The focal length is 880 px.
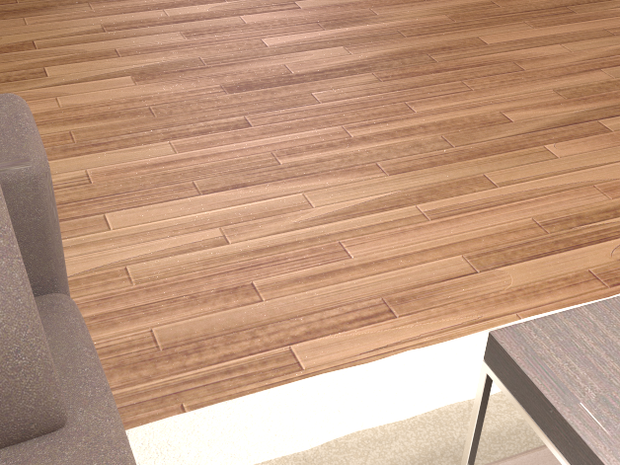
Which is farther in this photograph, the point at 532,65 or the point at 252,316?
the point at 532,65

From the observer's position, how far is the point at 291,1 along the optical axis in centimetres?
387

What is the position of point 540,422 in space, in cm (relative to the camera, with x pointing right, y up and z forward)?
(31, -26, 120)

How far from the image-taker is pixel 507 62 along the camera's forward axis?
342cm

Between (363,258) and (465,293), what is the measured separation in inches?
11.3

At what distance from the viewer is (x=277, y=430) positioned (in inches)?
72.0

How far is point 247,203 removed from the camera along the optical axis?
8.32 feet

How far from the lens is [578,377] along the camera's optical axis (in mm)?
1205

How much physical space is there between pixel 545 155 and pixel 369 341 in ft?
3.61

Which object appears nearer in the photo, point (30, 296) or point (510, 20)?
point (30, 296)

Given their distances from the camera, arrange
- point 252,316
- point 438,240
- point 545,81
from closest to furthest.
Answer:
1. point 252,316
2. point 438,240
3. point 545,81

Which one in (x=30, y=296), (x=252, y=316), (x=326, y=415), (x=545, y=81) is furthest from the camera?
(x=545, y=81)

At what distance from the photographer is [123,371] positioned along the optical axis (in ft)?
6.43

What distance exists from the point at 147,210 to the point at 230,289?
16.9 inches

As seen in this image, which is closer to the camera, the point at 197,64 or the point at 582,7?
the point at 197,64

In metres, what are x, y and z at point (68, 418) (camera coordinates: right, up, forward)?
(-0.31, -0.24, 1.12)

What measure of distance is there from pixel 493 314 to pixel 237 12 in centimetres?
209

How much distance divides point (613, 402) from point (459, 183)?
1553mm

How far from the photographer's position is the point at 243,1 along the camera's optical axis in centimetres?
385

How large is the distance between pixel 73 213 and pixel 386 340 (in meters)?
0.98

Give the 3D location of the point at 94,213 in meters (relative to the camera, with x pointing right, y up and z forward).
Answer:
(-0.61, 0.05, 2.46)

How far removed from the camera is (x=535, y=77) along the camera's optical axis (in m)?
3.32

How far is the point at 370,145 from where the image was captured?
2.84m
